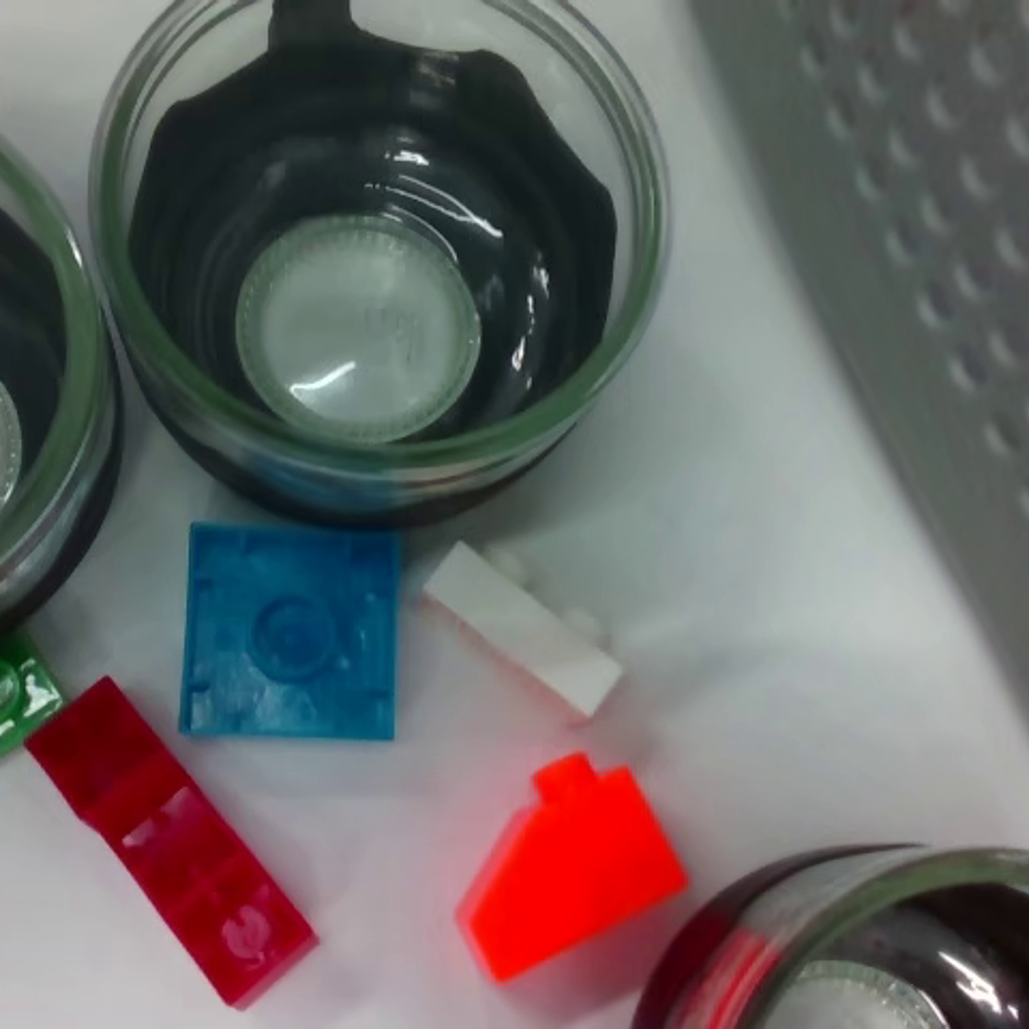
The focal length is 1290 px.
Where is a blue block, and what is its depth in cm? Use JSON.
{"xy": [290, 605], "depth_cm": 19.4}
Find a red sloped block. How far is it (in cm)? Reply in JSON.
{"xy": [579, 862], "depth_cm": 18.9}
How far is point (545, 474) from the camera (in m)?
0.213
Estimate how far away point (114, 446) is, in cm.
19.5
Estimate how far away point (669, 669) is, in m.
0.208
